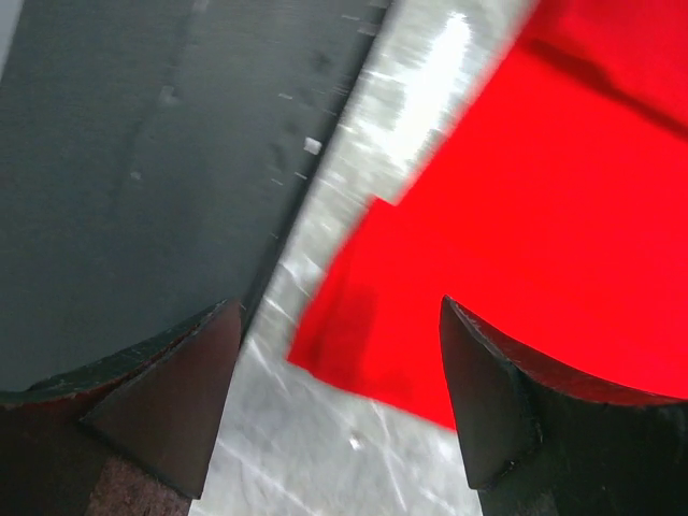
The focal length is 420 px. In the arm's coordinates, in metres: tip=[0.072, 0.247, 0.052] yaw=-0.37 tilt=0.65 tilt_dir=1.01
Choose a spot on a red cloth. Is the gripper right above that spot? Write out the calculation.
Red cloth: pixel (545, 215)
Spot straight below the gripper: (327, 272)
Gap right in the image ≈ 0.105 m
Gap up in the image ≈ 0.025 m
Image right, in the arm's axes = (cos(yaw), sin(yaw)) = (cos(-0.37), sin(-0.37)) = (0.932, -0.362)
Image up, in the arm's axes = (-sin(yaw), cos(yaw)) = (0.362, 0.932)
Move = gap right * image right + gap up * image up = 0.105 * (0.932, -0.362) + 0.025 * (0.362, 0.932) = (0.107, -0.015) m
Goal = tip + move = (0.072, 0.247) + (0.107, -0.015) = (0.179, 0.232) m
Length of the move = sqrt(0.107^2 + (-0.015)^2) = 0.108 m
Lined up (within 0.02 m)? 0.108 >= 0.02, so no
